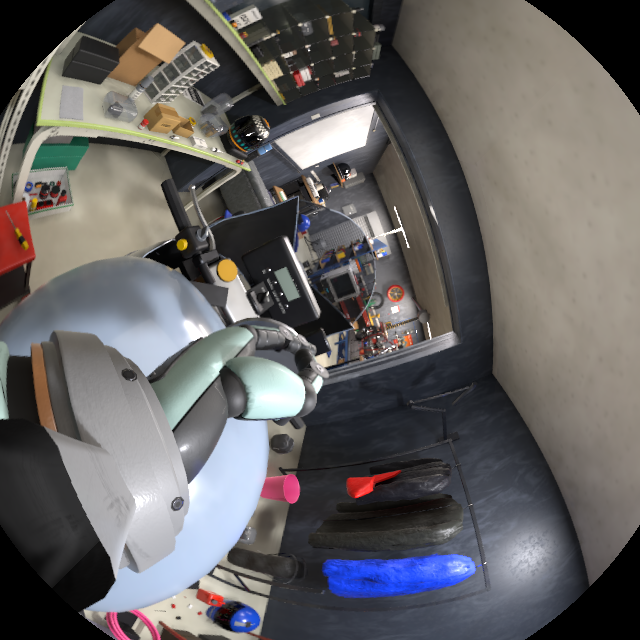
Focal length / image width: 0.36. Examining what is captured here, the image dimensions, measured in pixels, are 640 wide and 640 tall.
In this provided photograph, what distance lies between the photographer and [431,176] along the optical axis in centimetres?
140.3

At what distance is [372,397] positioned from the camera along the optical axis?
2368 mm

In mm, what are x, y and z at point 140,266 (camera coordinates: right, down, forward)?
(-192, -57, 188)

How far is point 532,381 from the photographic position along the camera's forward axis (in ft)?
4.047

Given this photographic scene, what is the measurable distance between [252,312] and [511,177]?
5.173 ft

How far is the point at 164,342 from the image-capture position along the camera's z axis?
16.9 centimetres

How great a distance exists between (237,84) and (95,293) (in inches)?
83.92

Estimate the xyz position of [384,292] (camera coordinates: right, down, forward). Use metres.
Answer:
(2.158, -0.920, 7.419)

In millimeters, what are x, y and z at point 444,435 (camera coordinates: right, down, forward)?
(1126, 1044, 1676)

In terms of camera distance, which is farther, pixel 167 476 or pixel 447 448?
pixel 447 448

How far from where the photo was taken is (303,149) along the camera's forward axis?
2.406 metres

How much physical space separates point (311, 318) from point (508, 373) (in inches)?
87.21

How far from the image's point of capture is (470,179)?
1.290 metres

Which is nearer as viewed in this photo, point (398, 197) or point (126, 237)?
point (126, 237)

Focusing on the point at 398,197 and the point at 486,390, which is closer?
the point at 486,390

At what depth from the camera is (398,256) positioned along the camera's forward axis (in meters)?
6.852

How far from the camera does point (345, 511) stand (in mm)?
1342

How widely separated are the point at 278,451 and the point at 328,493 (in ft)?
2.100

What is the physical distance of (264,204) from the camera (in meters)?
2.052

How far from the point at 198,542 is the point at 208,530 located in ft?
0.057

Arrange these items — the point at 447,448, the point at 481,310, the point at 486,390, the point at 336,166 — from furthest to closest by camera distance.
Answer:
the point at 336,166 → the point at 486,390 → the point at 481,310 → the point at 447,448

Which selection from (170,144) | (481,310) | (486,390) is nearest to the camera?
(170,144)

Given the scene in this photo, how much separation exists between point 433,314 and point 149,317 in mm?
6203
